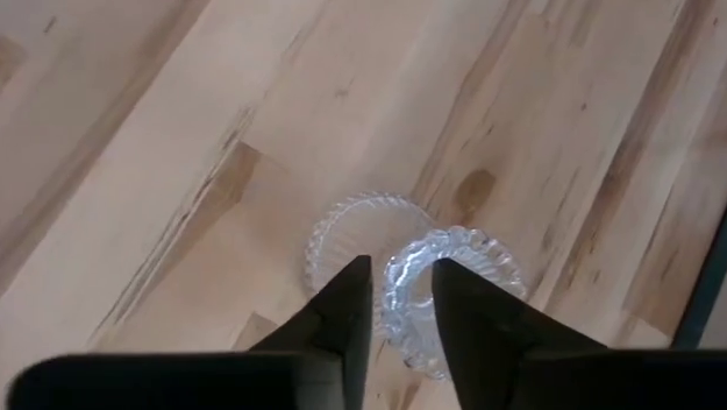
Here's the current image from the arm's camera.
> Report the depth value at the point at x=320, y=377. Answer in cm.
4.2 centimeters.
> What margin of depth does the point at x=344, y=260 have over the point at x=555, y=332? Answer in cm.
11.3 centimeters.
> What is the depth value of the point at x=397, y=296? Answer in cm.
17.2 centimeters.
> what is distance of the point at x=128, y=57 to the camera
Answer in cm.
15.8 centimeters.
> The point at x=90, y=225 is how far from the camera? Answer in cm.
15.5 centimeters.
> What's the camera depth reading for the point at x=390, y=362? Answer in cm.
17.8 centimeters.
